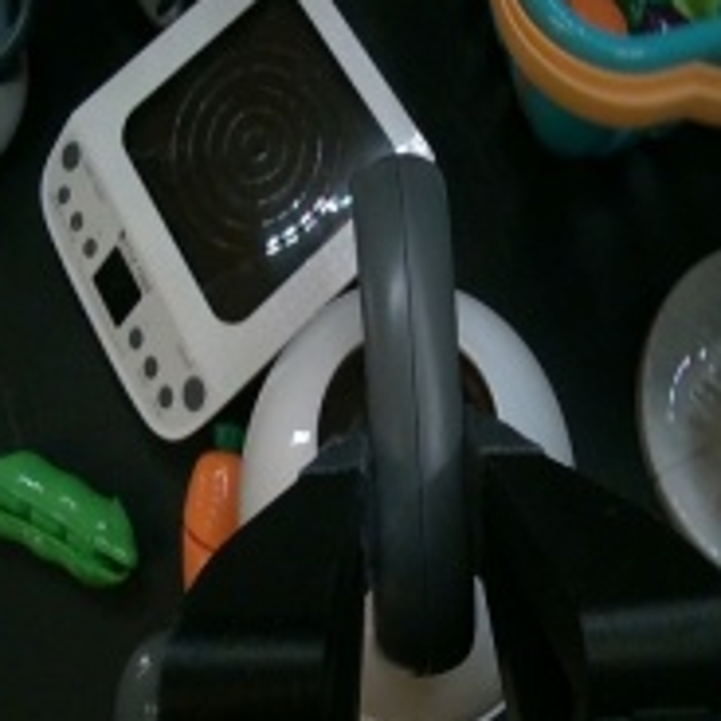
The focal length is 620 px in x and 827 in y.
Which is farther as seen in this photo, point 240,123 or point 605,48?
point 240,123

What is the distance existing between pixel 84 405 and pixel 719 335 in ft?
1.109

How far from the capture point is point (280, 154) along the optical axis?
324mm

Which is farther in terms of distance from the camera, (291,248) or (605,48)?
(291,248)

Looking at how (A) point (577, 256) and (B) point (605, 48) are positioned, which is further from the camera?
(A) point (577, 256)

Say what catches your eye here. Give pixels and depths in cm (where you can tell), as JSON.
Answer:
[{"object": "stove", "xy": [256, 162], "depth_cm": 32.4}, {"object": "handle", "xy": [405, 280]}]

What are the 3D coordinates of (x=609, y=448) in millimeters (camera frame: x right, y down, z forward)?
(128, 34, 311)

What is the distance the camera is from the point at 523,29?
0.243 metres

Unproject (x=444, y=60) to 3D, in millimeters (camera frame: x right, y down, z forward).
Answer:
(50, -133, 362)

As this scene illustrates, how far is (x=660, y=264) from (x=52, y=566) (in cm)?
34.4

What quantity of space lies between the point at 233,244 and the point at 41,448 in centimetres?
13.5

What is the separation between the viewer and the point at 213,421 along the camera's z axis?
1.074ft

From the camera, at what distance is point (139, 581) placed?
0.319 meters

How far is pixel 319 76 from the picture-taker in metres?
0.333

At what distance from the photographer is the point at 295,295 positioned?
307 mm

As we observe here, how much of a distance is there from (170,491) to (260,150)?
14.2 centimetres

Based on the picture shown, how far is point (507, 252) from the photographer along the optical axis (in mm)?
335

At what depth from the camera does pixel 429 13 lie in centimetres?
36.9
